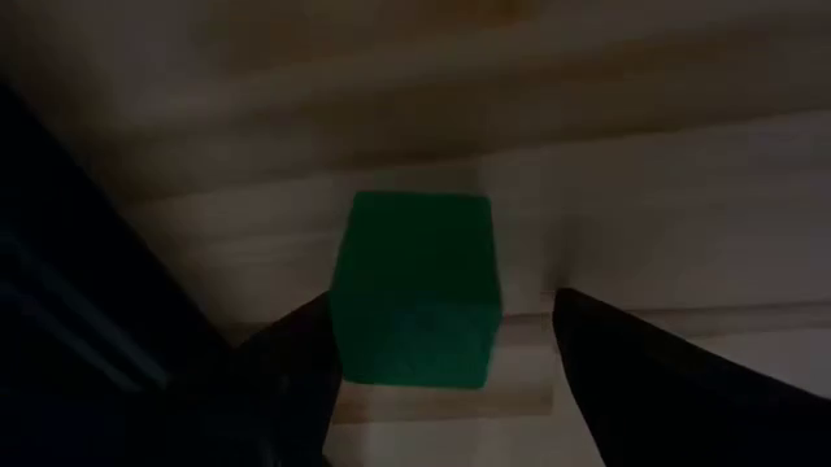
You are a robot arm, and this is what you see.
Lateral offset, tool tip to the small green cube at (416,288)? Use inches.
0.4 inches to the left

